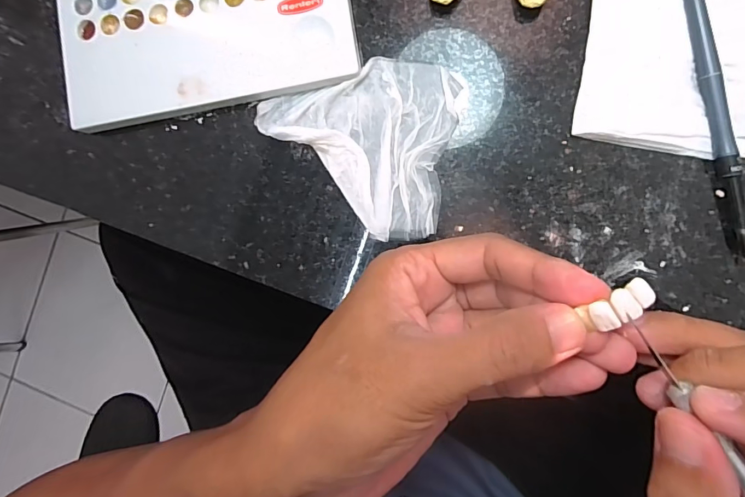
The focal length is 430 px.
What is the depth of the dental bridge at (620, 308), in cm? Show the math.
Opposite edges: (584, 325), (653, 290)
Physical span ≈ 2.5 cm
Span in pixels = √((653 - 584)² + (325 - 290)²) = 77 px
Depth = focal length · physical span / span in pixels = 430 · 2.5 / 77 = 14.0 cm
